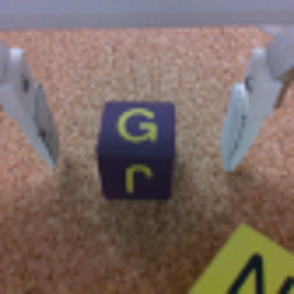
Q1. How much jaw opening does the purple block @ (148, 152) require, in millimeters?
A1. roughly 29 mm

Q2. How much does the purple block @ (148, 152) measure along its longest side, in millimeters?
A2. roughly 43 mm

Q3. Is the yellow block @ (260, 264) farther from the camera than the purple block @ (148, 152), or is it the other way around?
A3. the purple block

